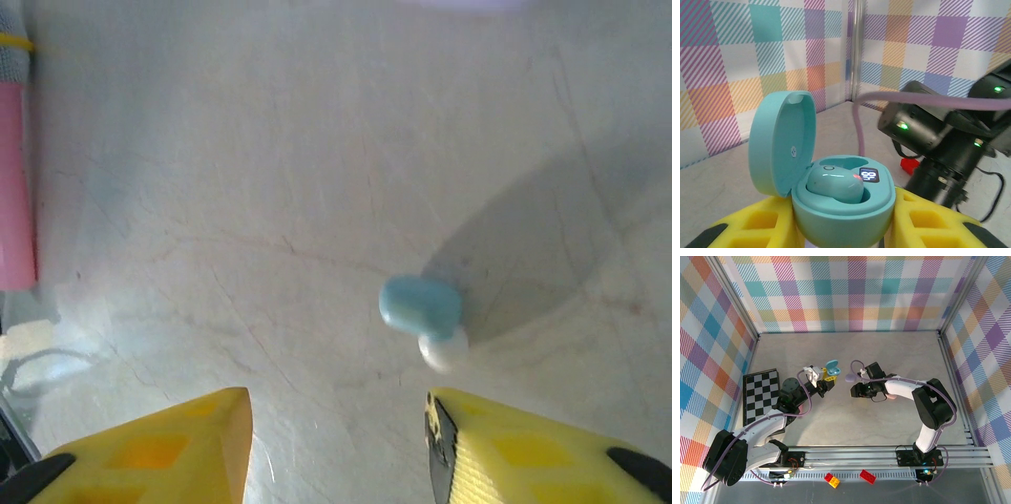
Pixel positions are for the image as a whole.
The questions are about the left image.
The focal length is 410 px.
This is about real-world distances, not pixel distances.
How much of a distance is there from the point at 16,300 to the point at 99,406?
0.135 meters

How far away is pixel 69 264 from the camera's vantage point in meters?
0.252

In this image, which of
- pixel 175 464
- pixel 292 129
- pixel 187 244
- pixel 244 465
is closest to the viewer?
pixel 175 464

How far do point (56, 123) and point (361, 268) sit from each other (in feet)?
0.732

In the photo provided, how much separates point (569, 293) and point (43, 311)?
322 millimetres

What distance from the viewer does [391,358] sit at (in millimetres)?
124

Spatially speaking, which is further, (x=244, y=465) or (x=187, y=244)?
(x=187, y=244)

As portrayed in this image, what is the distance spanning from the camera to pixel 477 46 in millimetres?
100

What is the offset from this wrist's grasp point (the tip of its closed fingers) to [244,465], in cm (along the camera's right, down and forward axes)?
(-2.0, 1.0, -0.6)

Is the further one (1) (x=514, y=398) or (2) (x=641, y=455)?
(1) (x=514, y=398)

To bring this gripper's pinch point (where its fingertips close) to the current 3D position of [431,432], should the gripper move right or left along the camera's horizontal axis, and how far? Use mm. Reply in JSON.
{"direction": "right", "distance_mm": 20}

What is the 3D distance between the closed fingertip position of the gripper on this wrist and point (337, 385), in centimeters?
4.5

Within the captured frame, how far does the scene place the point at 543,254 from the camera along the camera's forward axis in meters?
0.096

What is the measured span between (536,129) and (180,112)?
0.452 feet

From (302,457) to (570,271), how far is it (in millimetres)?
112

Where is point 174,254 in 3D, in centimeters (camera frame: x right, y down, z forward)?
(-7.0, 0.1, 18.4)

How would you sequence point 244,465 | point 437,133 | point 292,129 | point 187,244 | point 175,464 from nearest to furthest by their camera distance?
point 175,464, point 244,465, point 437,133, point 292,129, point 187,244

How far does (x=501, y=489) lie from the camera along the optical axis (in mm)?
55

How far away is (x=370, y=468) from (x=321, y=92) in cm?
12.2

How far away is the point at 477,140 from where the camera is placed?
0.102m

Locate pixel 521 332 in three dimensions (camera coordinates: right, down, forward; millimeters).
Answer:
(47, 20, 101)

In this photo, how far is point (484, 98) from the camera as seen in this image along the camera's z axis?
10.0 cm

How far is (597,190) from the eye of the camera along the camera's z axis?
8.9 centimetres

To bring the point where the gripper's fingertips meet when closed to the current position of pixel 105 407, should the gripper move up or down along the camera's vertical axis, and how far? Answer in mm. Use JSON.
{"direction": "down", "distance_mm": 57}

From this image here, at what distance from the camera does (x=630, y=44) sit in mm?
83

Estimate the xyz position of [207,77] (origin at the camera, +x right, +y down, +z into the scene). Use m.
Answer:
(-0.048, -0.068, 0.159)

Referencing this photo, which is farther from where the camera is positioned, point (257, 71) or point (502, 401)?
point (257, 71)
